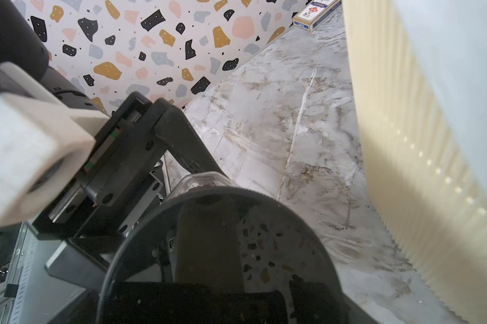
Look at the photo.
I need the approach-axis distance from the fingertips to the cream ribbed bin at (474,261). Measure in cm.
Roughly 2.9 centimeters.
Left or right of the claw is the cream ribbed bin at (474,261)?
The cream ribbed bin at (474,261)? right.
